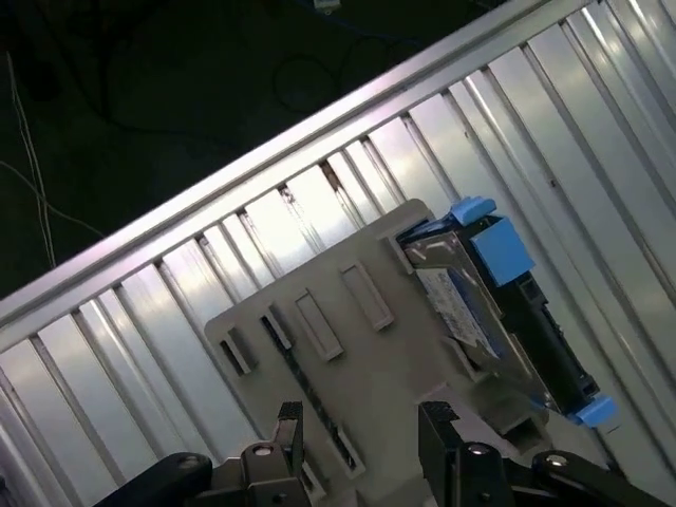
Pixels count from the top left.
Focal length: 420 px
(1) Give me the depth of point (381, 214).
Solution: 35.2 centimetres
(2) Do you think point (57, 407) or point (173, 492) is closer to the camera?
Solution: point (173, 492)
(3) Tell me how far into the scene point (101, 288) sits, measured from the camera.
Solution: 34.4 centimetres
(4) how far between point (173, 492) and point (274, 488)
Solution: 2.5 centimetres
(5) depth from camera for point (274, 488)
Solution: 9.3 centimetres
